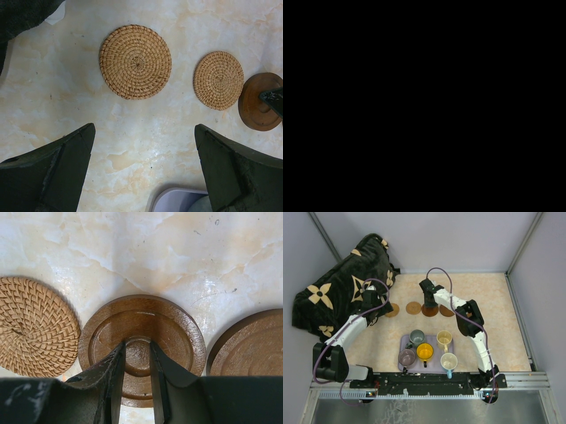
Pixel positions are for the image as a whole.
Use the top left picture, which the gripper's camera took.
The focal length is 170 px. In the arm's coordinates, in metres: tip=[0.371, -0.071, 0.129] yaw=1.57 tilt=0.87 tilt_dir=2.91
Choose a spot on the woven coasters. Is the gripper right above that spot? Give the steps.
Woven coasters: at (135, 61)
Where the gripper would land: (125, 117)
Offset right in the picture ≈ 0.013 m
Offset up in the picture ≈ 0.081 m
Picture right, in the arm's axes = (cos(yaw), sin(yaw)) = (cos(1.57), sin(1.57)) = (0.001, 1.000)
Picture up, in the arm's axes = (-sin(yaw), cos(yaw)) = (-1.000, 0.001)
Move = offset right × picture right + offset up × picture up = 0.013 × (0.001, 1.000) + 0.081 × (-1.000, 0.001) = (-0.081, 0.013) m
Goal = tip + move = (0.371, -0.071) + (-0.081, 0.013) = (0.290, -0.058) m
Length of the move = √((-0.081)² + 0.013²) = 0.082 m
Lined up (within 0.02 m)? 0.082 ≥ 0.02, so no
